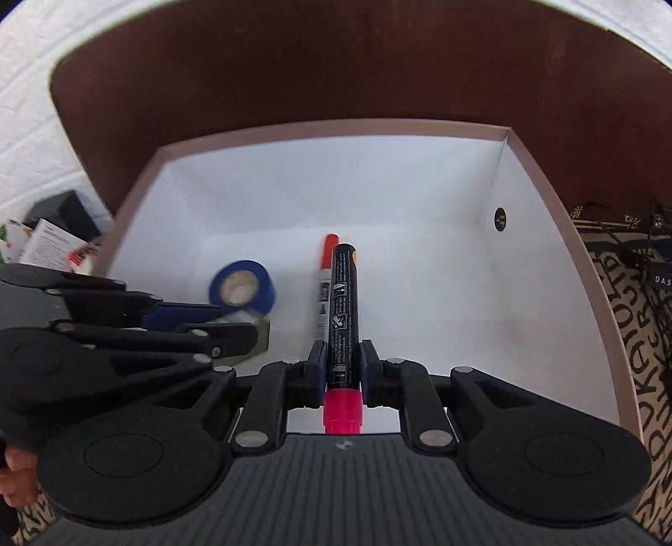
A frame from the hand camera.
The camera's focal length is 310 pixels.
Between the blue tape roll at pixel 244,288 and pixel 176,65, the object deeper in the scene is the blue tape roll at pixel 244,288.
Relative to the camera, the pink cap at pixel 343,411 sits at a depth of 12 centimeters.
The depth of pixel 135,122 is 21 centimeters.
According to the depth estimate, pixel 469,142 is 23 centimeters from the camera.
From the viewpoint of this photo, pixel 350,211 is 30 centimeters away.
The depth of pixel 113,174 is 25 centimeters.
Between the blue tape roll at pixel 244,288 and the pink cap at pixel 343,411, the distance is 18 centimeters.
